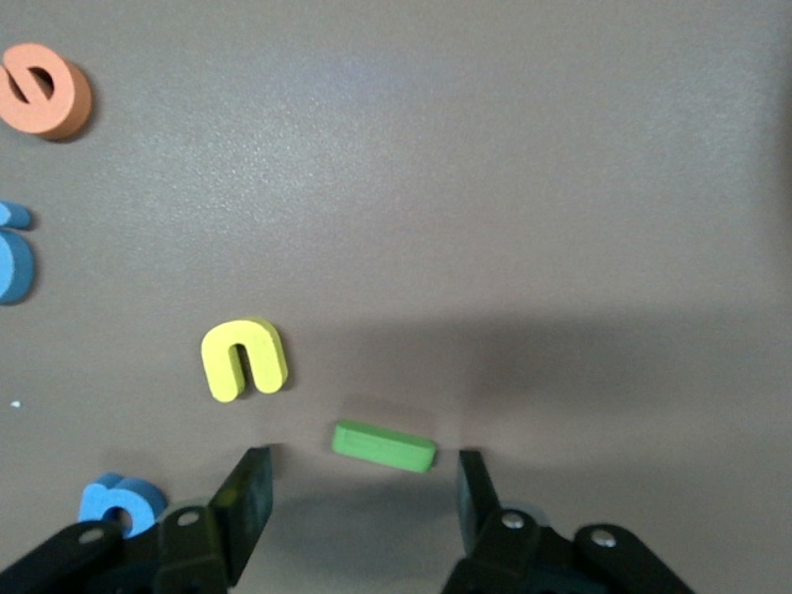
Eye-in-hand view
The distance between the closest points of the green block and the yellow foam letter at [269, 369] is 0.021 metres.
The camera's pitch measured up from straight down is 5°.
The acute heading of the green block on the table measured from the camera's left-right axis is 14°.
